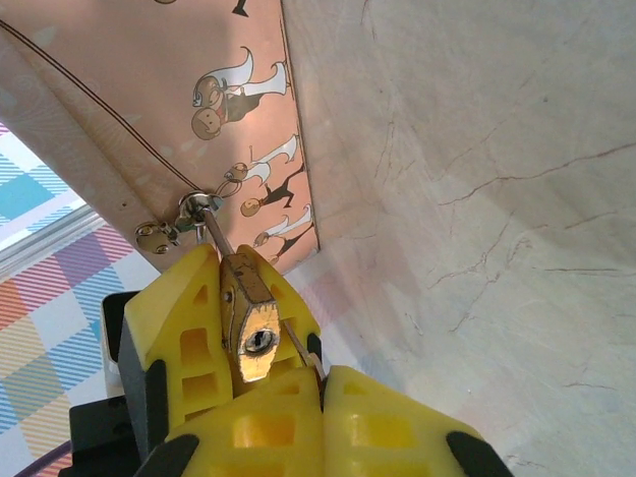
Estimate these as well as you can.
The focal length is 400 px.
Of the spot at (395, 169) and the spot at (109, 400), the one nearer the lens is the spot at (395, 169).
The straight-line distance between the pink tin @ (147, 106) and the key @ (298, 345) is 3.6 inches.
Taking depth into account, the spot at (395, 169) and the padlock @ (248, 324) are 2.5 inches apart.
